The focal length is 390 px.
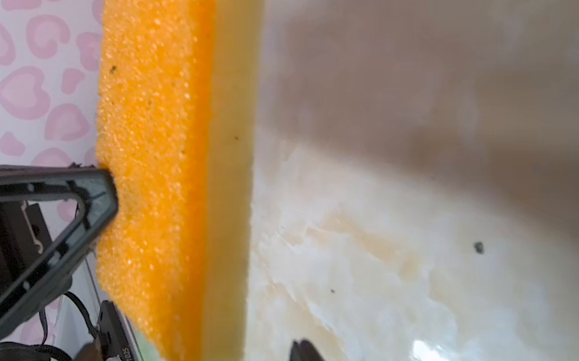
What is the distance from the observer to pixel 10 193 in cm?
12.7

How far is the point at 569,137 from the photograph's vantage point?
5.49 inches

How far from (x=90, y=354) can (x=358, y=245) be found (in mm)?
131

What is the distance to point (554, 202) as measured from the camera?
0.142 metres

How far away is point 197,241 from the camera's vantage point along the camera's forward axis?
0.099m

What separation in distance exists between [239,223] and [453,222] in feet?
0.299

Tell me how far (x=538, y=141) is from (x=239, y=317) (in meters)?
0.107

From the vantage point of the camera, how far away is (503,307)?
5.95 inches

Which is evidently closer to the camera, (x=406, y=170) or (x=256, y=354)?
(x=406, y=170)

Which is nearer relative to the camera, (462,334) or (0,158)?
(462,334)

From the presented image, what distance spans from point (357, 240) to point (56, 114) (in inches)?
19.66

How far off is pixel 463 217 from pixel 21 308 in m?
0.163

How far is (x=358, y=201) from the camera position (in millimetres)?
193

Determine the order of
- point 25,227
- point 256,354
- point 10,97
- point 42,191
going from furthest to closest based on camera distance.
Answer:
point 10,97, point 256,354, point 25,227, point 42,191

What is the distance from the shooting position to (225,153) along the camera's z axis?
100 millimetres

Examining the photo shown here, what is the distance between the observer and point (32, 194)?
0.128 meters

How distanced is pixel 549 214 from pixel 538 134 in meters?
0.023

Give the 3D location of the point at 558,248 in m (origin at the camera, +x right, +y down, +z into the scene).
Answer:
(0.076, 0.017, 0.141)

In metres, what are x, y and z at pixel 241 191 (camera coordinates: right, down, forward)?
(-0.013, 0.002, 0.104)

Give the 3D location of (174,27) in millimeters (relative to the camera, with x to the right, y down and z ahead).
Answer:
(-31, -39, 100)

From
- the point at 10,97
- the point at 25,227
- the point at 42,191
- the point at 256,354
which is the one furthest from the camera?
the point at 10,97

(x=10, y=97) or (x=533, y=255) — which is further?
(x=10, y=97)

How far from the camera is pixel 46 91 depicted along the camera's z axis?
0.488 metres
